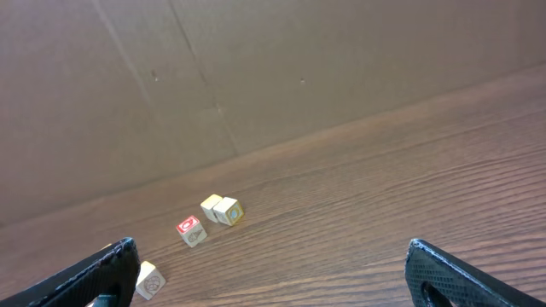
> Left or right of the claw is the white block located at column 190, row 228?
Left.
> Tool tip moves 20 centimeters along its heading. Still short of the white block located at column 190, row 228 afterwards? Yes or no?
Yes.
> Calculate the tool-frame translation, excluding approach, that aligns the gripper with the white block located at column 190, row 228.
11.9 centimeters to the left, then 20.1 centimeters down.
